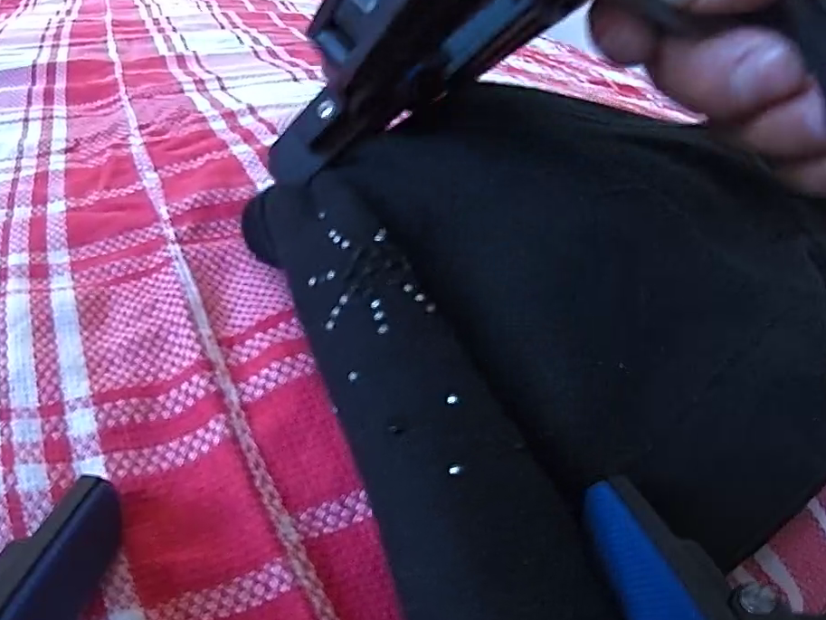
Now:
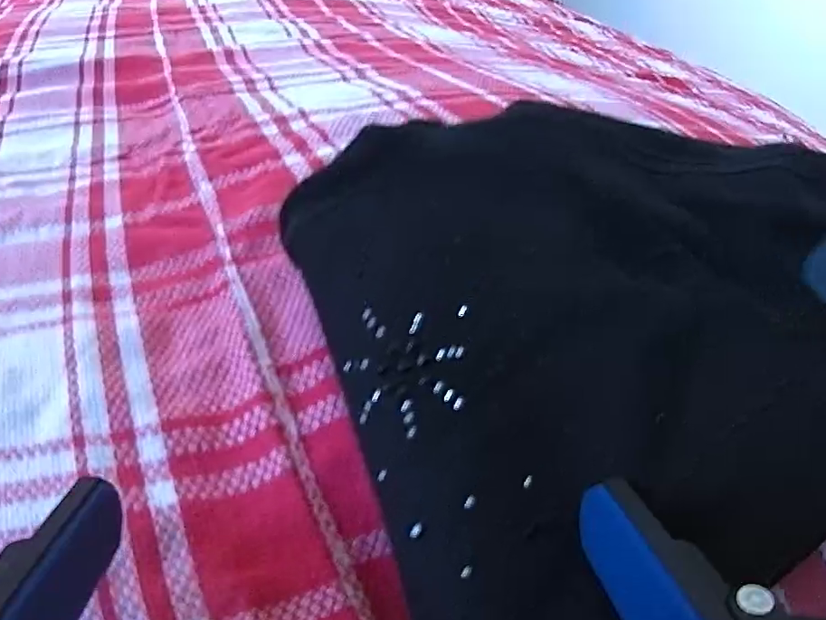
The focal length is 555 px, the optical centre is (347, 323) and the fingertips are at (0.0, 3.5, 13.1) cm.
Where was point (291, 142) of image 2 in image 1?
[239, 134]
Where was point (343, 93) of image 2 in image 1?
[292, 91]
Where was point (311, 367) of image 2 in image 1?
[255, 338]
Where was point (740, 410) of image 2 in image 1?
[710, 360]
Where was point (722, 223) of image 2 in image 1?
[681, 168]
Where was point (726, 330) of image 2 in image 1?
[684, 284]
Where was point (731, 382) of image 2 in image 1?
[696, 333]
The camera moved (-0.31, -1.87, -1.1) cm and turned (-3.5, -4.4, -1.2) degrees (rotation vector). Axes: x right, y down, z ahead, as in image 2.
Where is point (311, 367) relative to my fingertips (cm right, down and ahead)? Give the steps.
Same point in image 1: (255, 338)
Lens distortion: small
With the camera's turn undone = (255, 338) rotated by (3.5, 4.4, 1.2) degrees = (298, 303)
Parallax in y = 303 - 367 = -64 px
Pixels from centre = 303 - 323 = -20 px
Depth = (focal length * move down - pixels from centre * move ahead) / parallax = (555 * (-1.87) - (-20) * (-1.1)) / (-64) = (-1037.85 - 22) / (-64) = -1059.85 / (-64) = 16.6 cm
Right of the camera = (x - centre x) * depth / focal length = (311 - 347) * 16.6 / 555 = -1.1 cm
Down from the camera = (y - centre y) * depth / focal length = (367 - 323) * 16.6 / 555 = 1.3 cm
Offset = (right, down, depth) - fingertips = (-1.1, 1.3, 16.6) - (0.0, 3.5, 13.1) = (-1.1, -2.2, 3.5) cm
Between the fingers? no
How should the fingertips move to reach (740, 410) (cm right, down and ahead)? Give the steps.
Same point in image 1: (710, 360)
Lens distortion: too large to triangulate
Depth ~ 11.5 cm
Right of the camera ~ 10.1 cm
Down from the camera ~ 2.2 cm
Offset = (right, down, depth) - fingertips = (10.1, 2.2, 11.5) - (0.0, 3.5, 13.1) = (10.1, -1.3, -1.6) cm
Between the fingers? no
